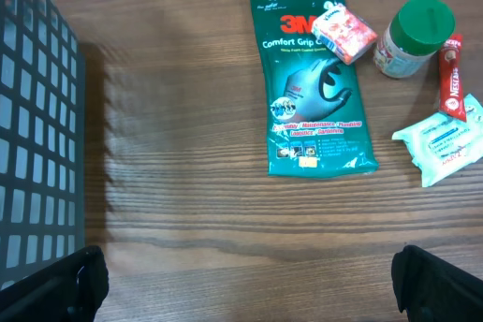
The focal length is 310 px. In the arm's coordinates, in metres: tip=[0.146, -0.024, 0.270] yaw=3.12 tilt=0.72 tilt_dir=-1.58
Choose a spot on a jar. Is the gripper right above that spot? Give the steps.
Jar: at (420, 27)
Where the gripper would land: (256, 243)
Gap right in the image ≈ 0.188 m
Gap up in the image ≈ 0.240 m
Image right, in the arm's axes = (cos(yaw), sin(yaw)) = (cos(3.12), sin(3.12)) = (-1.000, 0.022)
Image up, in the arm's axes = (-sin(yaw), cos(yaw)) = (-0.022, -1.000)
Move = gap right * image right + gap up * image up = 0.188 * (-1.000, 0.022) + 0.240 * (-0.022, -1.000) = (-0.193, -0.236) m
Target = tip + move = (0.146, -0.024) + (-0.193, -0.236) = (-0.047, -0.260) m
Length of the move = sqrt((-0.193)^2 + (-0.236)^2) = 0.305 m
Lined up (within 0.02 m)? 0.305 >= 0.02, so no
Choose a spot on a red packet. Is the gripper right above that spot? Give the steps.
Red packet: at (452, 91)
Where the gripper would land: (256, 243)
Gap right in the image ≈ 0.246 m
Gap up in the image ≈ 0.185 m
Image right, in the arm's axes = (cos(yaw), sin(yaw)) = (cos(3.12), sin(3.12)) = (-1.000, 0.022)
Image up, in the arm's axes = (-sin(yaw), cos(yaw)) = (-0.022, -1.000)
Move = gap right * image right + gap up * image up = 0.246 * (-1.000, 0.022) + 0.185 * (-0.022, -1.000) = (-0.250, -0.180) m
Target = tip + move = (0.146, -0.024) + (-0.250, -0.180) = (-0.104, -0.204) m
Length of the move = sqrt((-0.250)^2 + (-0.180)^2) = 0.308 m
Lined up (within 0.02 m)? 0.308 >= 0.02, so no
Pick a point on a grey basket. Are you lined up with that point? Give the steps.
Grey basket: at (20, 64)
Where the gripper would land: (256, 243)
Gap right in the image ≈ -0.208 m
Gap up in the image ≈ 0.153 m
Image right, in the arm's axes = (cos(yaw), sin(yaw)) = (cos(3.12), sin(3.12)) = (-1.000, 0.022)
Image up, in the arm's axes = (-sin(yaw), cos(yaw)) = (-0.022, -1.000)
Move = gap right * image right + gap up * image up = -0.208 * (-1.000, 0.022) + 0.153 * (-0.022, -1.000) = (0.205, -0.158) m
Target = tip + move = (0.146, -0.024) + (0.205, -0.158) = (0.351, -0.182) m
Length of the move = sqrt(0.205^2 + (-0.158)^2) = 0.259 m
Lined up (within 0.02 m)? 0.259 >= 0.02, so no
